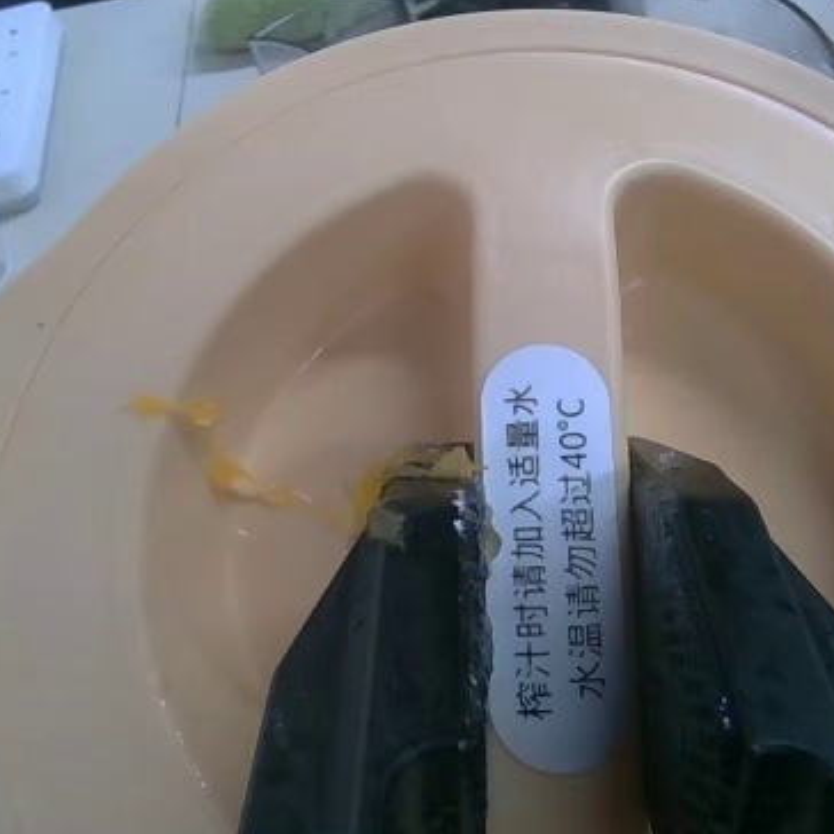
Sliding the camera sideways to get the cream lid out of the shot quickest, which way should it move, left or right?

left

For someone behind the camera facing the same way, is the cream lid on their left-hand side?

no

